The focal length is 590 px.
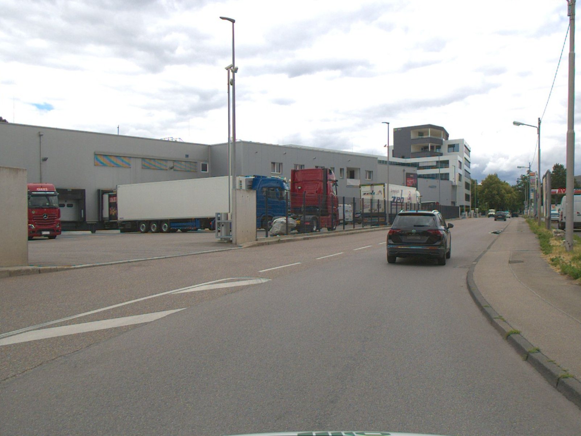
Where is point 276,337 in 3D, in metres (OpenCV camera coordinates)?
(-0.17, 1.39, 7.14)

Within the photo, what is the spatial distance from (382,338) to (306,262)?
1085 centimetres

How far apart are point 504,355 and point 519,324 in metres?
1.30

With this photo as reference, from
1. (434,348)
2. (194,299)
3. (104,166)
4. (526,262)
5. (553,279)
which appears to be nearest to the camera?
(434,348)

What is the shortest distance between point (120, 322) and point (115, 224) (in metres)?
57.0

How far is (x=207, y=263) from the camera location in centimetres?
1695

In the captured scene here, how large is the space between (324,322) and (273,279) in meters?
5.69

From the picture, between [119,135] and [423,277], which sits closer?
[423,277]

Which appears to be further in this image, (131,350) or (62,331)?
(62,331)

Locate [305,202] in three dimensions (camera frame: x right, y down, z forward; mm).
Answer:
(848, -780, 31865)

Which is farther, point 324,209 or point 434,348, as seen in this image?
point 324,209

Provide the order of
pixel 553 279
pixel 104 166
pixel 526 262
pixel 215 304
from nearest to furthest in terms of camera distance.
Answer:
1. pixel 215 304
2. pixel 553 279
3. pixel 526 262
4. pixel 104 166

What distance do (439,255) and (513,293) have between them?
673 centimetres

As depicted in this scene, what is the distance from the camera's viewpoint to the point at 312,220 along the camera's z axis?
33.0 metres

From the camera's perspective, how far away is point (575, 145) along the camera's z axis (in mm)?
18000

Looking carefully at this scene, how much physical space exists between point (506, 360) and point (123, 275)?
9597 mm

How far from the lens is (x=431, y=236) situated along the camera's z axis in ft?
55.9

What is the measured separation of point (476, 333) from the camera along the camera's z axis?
750cm

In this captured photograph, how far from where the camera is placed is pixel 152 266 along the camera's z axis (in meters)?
15.5

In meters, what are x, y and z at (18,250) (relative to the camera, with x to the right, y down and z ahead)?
(-6.03, 0.69, 13.27)

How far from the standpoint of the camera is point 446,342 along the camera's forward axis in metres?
6.99

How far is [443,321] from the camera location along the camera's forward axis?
8.22 meters

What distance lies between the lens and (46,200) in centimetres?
4366
